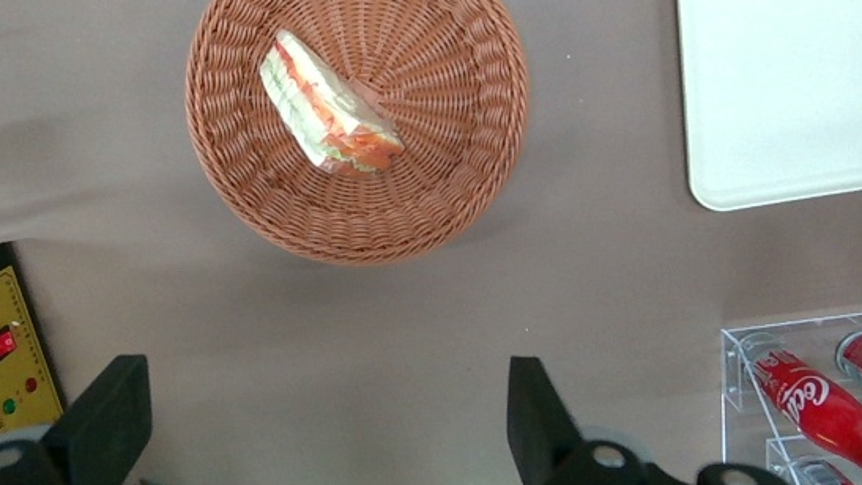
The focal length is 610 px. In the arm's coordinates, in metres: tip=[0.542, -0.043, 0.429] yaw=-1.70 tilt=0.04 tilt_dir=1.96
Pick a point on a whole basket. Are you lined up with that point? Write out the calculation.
Whole basket: pixel (386, 3)
Spot straight below the gripper: (376, 159)
Offset right in the image ~ 0.007 m
Offset up in the image ~ 0.126 m
Image right, in the arm's axes = (cos(yaw), sin(yaw)) = (cos(-1.70), sin(-1.70)) = (-0.129, -0.992)
Image up, in the arm's axes = (-sin(yaw), cos(yaw)) = (0.992, -0.129)
Move = offset right * image right + offset up * image up = 0.007 * (-0.129, -0.992) + 0.126 * (0.992, -0.129) = (0.124, -0.023) m
New position = tip + move = (0.542, -0.043) + (0.124, -0.023) = (0.666, -0.066) m
Distance to move = sqrt(0.124**2 + (-0.023)**2) = 0.126 m
Lined up (within 0.02 m)? 0.126 >= 0.02, so no
